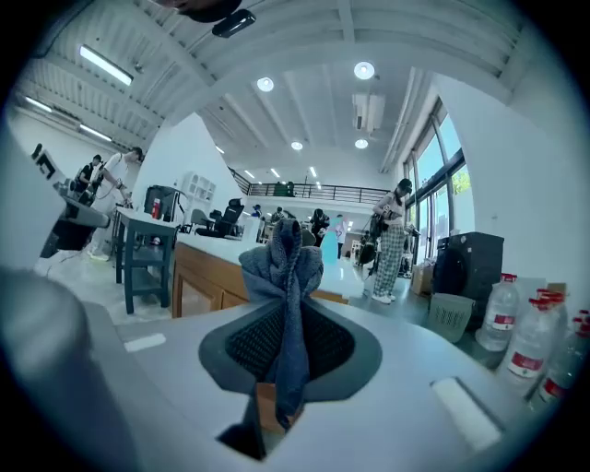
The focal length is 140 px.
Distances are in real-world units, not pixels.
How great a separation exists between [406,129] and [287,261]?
584.6 cm

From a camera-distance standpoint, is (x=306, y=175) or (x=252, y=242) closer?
(x=252, y=242)

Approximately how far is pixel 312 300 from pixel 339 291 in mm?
161

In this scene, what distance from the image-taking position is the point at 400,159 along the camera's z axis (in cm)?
434.4

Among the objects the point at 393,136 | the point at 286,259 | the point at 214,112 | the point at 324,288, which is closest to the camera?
the point at 286,259

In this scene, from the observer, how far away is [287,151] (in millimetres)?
7069

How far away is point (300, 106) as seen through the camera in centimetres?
449.9

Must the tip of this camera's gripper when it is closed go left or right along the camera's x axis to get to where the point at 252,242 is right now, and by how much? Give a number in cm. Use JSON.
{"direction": "left", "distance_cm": 22.3}

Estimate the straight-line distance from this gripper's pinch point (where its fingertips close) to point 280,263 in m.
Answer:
0.028

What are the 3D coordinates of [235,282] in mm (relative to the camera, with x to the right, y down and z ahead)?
(-145, 123, 309)

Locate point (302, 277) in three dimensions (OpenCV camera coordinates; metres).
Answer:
(0.006, 0.038, 0.109)

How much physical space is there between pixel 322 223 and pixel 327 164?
4983 millimetres

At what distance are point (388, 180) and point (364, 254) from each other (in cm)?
557.2

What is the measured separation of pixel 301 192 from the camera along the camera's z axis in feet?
23.018

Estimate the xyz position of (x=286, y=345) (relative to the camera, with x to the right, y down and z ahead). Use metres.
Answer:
(-0.008, 0.089, 0.091)

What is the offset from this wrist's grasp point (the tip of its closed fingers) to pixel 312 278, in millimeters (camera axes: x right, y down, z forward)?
(21, -14, 4)

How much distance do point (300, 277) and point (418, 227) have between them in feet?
16.034

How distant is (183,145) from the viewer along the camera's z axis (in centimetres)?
269.6

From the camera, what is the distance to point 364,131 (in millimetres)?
4680

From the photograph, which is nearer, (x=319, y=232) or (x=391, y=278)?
(x=391, y=278)

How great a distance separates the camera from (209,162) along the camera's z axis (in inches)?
147.37

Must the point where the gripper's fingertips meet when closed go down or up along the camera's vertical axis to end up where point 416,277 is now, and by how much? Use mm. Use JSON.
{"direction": "down", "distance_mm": 745}

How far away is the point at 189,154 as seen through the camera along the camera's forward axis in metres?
2.969

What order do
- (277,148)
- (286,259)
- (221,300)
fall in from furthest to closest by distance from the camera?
(277,148), (221,300), (286,259)

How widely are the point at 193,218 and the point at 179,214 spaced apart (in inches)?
16.66

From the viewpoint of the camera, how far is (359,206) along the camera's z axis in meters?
5.759

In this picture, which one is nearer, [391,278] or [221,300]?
[221,300]
